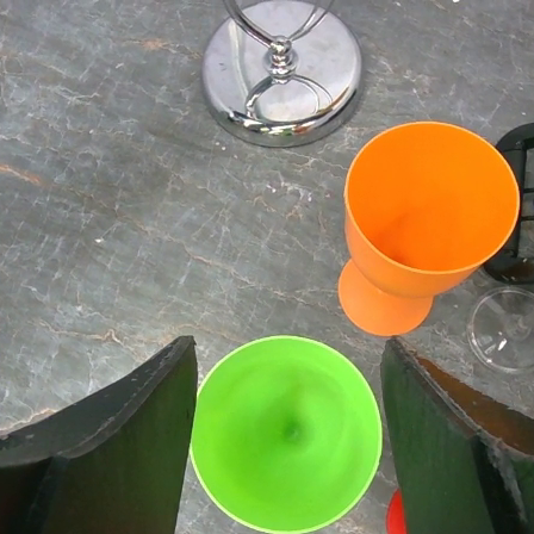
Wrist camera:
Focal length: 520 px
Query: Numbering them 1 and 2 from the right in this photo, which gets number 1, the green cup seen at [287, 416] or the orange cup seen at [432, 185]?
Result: The orange cup
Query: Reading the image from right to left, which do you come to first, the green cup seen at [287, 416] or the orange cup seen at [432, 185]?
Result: The orange cup
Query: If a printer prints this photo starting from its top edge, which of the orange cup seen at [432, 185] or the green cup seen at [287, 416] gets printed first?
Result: The orange cup
